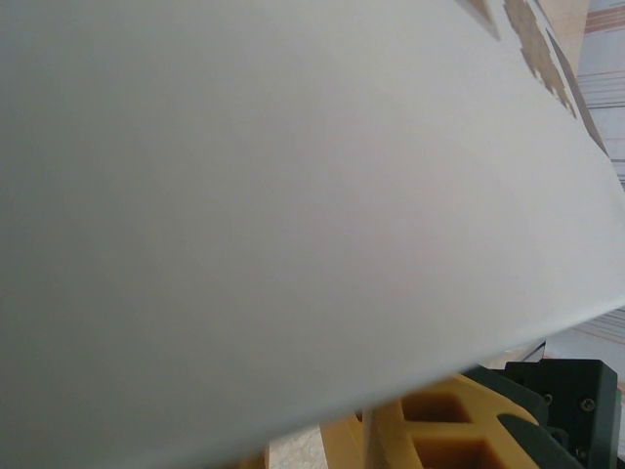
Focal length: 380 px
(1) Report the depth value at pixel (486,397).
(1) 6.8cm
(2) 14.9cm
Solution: (1)
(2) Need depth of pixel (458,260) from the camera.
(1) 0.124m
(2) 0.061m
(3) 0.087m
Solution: (2)
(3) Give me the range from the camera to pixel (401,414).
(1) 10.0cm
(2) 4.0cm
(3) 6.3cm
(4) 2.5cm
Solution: (3)
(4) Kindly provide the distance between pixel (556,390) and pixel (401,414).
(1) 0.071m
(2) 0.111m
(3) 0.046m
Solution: (2)
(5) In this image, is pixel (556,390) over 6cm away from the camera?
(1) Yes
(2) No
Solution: (1)
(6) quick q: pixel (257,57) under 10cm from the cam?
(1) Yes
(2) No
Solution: (1)
